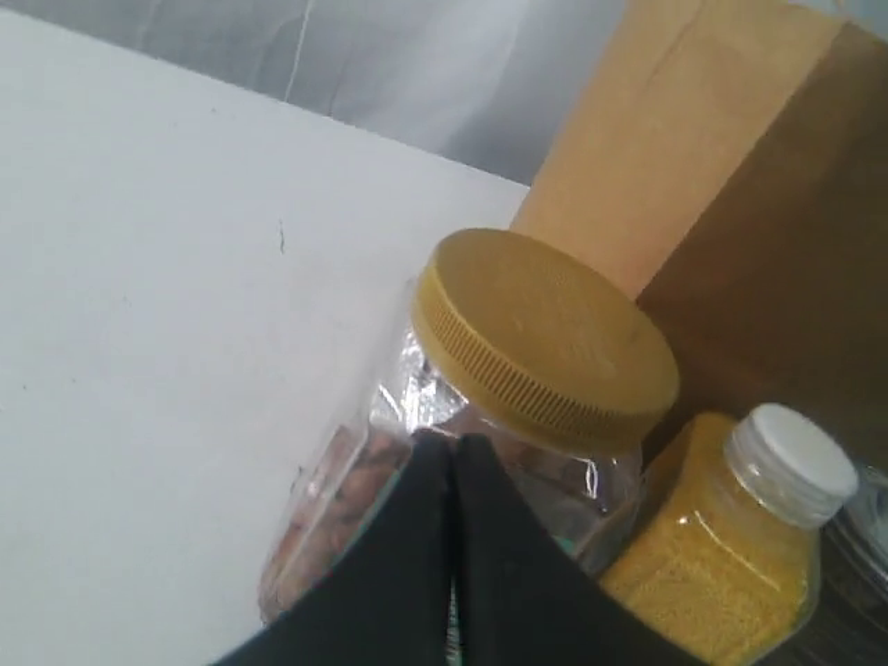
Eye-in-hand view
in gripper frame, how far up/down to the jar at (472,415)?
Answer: 2.7 centimeters down
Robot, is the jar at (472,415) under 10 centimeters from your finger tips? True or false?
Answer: true
